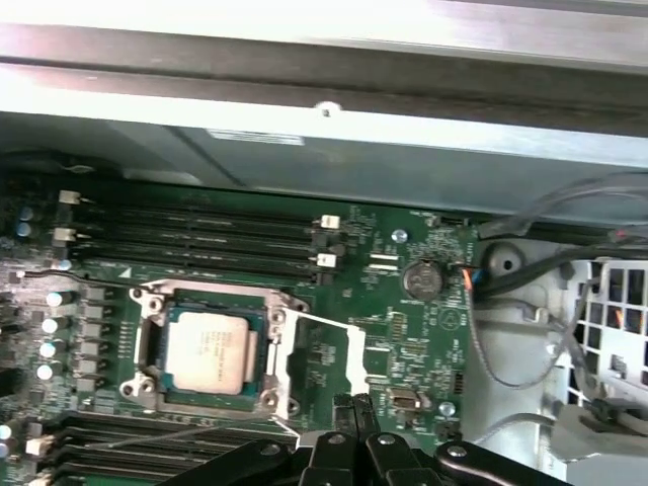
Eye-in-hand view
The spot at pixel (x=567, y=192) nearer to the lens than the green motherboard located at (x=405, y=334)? Yes
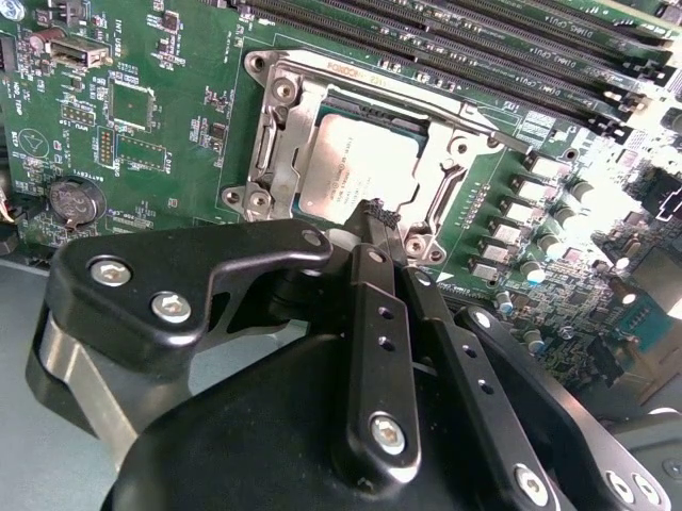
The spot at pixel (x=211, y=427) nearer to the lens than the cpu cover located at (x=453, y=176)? Yes
